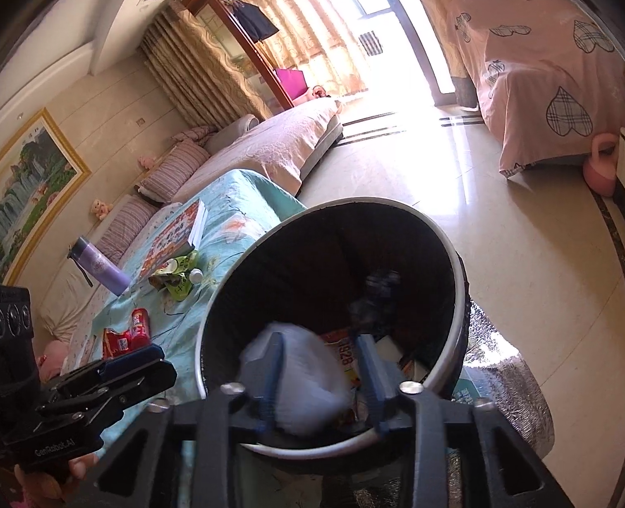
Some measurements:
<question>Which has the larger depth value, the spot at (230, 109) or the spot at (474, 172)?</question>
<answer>the spot at (230, 109)</answer>
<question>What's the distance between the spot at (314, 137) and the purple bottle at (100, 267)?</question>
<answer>approx. 55.4 in</answer>
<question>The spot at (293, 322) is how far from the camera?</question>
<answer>approx. 10.6 in</answer>
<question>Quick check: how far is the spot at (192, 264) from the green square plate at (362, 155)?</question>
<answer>I can't answer that: there isn't a green square plate in the photo.</answer>
